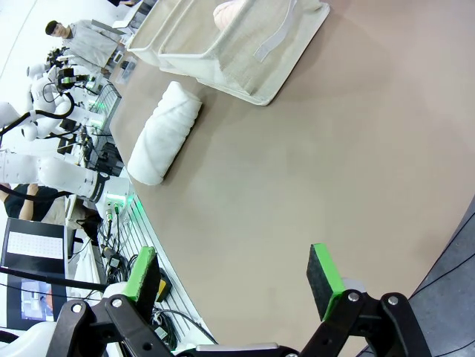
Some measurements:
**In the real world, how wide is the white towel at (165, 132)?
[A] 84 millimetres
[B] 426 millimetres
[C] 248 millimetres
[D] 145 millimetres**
[A]

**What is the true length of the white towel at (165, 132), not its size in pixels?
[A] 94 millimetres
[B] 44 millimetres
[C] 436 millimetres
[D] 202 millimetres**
[D]

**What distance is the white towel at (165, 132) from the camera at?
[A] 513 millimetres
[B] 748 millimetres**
[A]

